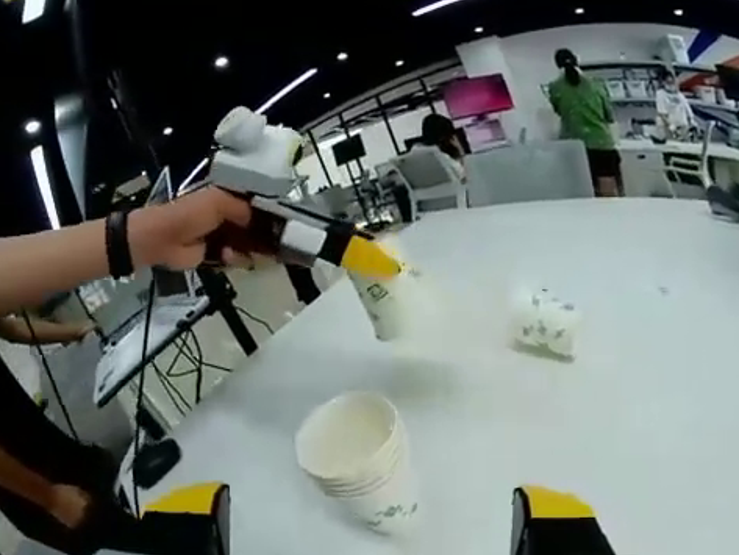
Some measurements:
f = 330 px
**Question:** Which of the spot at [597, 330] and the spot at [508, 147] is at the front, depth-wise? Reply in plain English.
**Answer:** In this photo, of the spot at [597, 330] and the spot at [508, 147], the one closer to the camera is the spot at [597, 330].

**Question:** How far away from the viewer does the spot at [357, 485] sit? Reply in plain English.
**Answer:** The estimated depth of the spot at [357, 485] from the camera is 166 mm.

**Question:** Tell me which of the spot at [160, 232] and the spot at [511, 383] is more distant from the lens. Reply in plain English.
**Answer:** Depth comparison of the spot at [160, 232] and the spot at [511, 383]: the farther is the spot at [511, 383].

